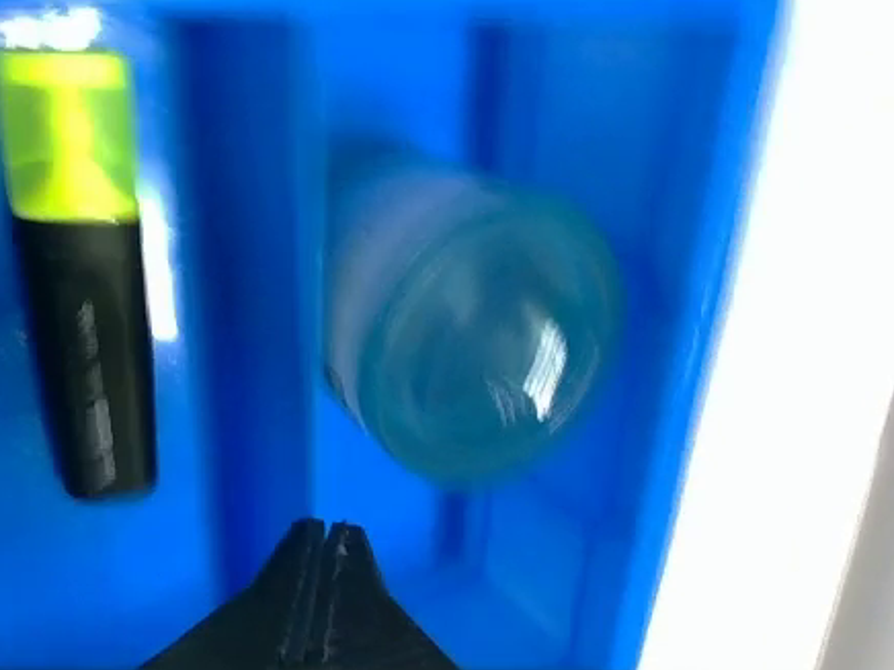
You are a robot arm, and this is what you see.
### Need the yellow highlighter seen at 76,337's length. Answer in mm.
104 mm

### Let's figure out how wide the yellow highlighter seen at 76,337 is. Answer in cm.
2.7 cm

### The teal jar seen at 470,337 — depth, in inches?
6.4 in

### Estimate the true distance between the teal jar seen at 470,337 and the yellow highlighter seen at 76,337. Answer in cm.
9.0 cm

